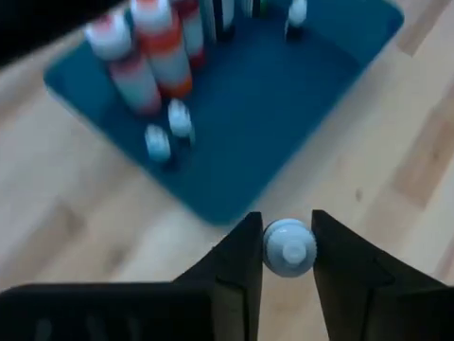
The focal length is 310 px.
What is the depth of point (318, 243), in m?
0.091
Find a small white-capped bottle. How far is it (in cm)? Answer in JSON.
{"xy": [107, 31], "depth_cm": 20.1}
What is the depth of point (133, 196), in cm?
26.3
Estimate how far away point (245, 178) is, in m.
0.274
